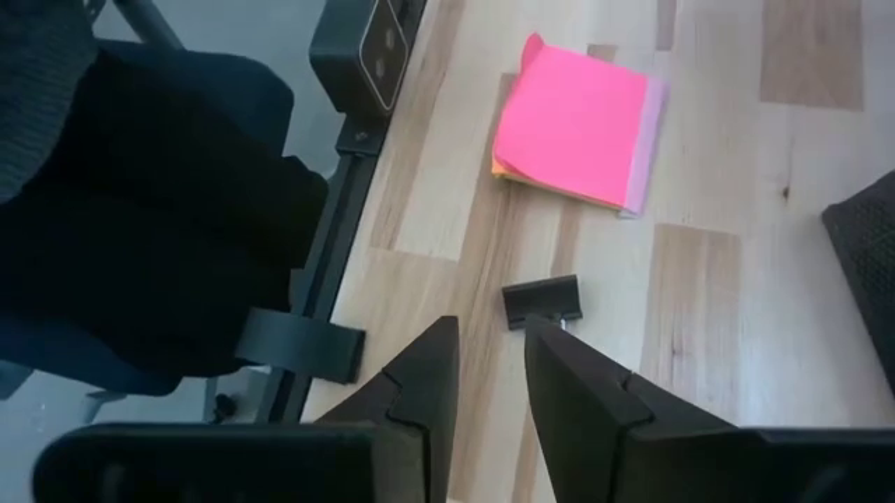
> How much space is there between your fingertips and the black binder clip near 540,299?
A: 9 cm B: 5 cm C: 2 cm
A
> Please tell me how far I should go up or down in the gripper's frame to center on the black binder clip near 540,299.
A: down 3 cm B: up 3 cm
A
